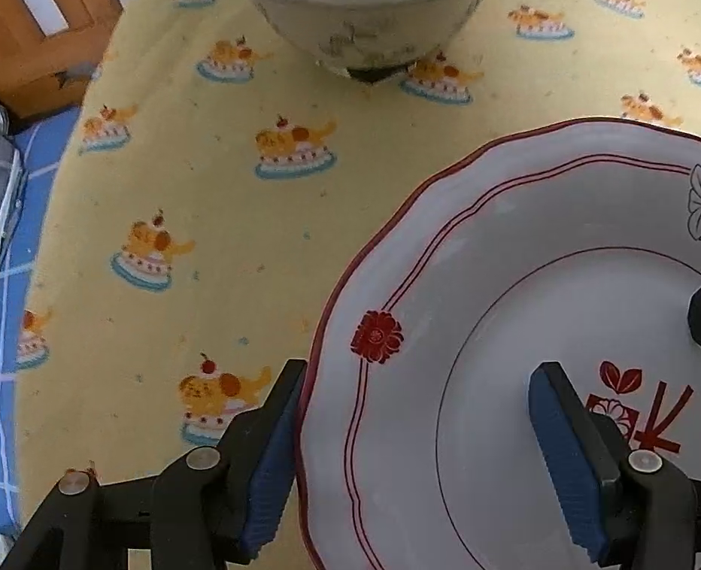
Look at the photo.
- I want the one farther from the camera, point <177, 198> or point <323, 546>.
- Point <177, 198> is farther.
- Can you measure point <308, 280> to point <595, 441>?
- I'd say 5.0 inches.
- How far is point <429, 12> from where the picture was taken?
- Approximately 5.8 inches.
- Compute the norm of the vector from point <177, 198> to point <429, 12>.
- It comes to 5.3 inches.
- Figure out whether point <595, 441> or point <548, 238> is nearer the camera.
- point <595, 441>
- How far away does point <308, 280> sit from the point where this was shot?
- The depth is 7.2 inches.
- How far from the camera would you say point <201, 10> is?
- It's about 9.9 inches away.
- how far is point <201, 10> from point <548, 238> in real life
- Just about 10.3 inches.
